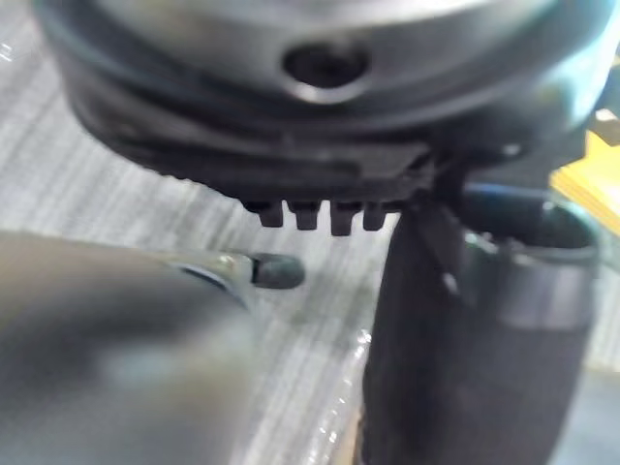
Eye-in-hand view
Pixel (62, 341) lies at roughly 8.2 centimeters from the camera.
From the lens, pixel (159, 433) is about 9.4 centimeters away.
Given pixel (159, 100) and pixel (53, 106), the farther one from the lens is pixel (53, 106).
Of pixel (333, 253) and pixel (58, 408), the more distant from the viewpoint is pixel (333, 253).
